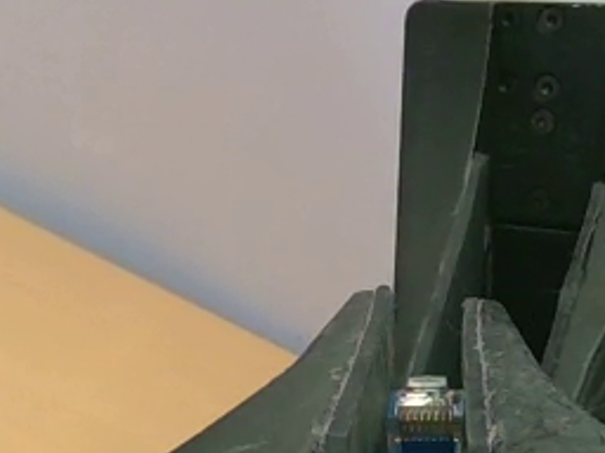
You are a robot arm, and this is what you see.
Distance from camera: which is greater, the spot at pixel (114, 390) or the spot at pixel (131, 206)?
spot at pixel (131, 206)
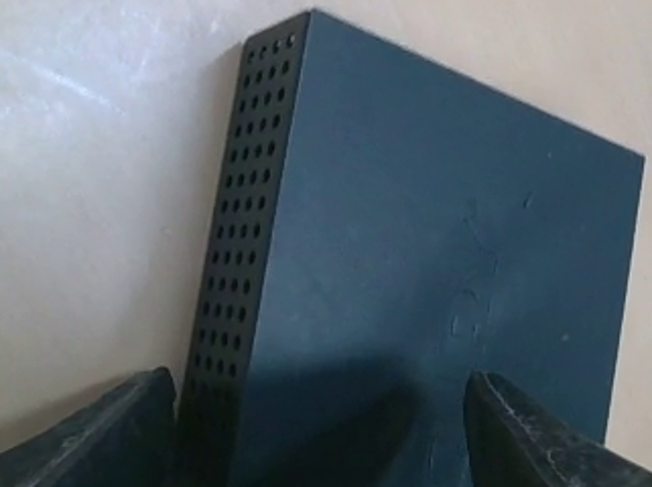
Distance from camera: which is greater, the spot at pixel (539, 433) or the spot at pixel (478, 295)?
spot at pixel (478, 295)
